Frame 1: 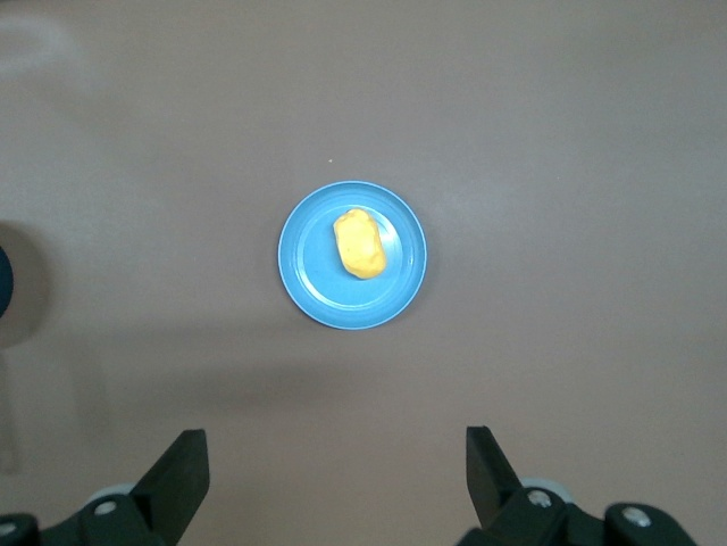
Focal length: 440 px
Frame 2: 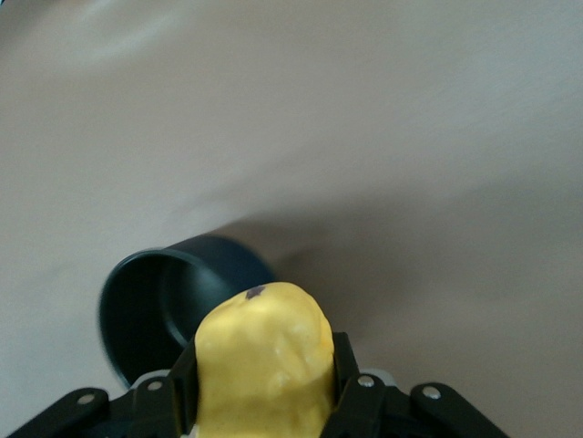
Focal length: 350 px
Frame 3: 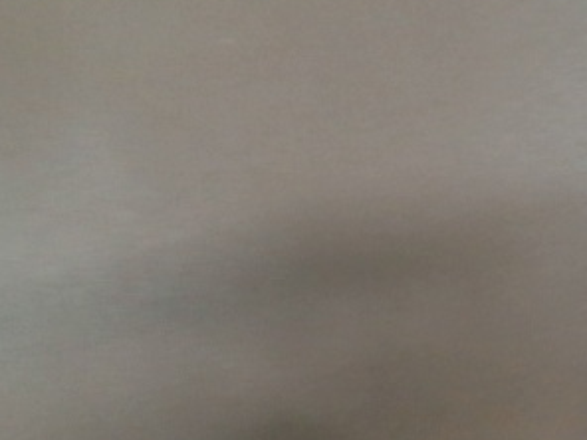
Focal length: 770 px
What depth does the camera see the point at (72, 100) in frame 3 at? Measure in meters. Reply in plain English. Looks like 0.317m.
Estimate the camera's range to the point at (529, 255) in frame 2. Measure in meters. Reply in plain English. Maybe 0.280m.
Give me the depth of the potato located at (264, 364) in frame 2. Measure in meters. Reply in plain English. 0.130m.
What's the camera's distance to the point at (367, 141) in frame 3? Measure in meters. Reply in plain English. About 0.282m from the camera.
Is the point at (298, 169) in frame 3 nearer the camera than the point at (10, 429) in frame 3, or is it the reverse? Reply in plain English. The point at (298, 169) in frame 3 is closer.
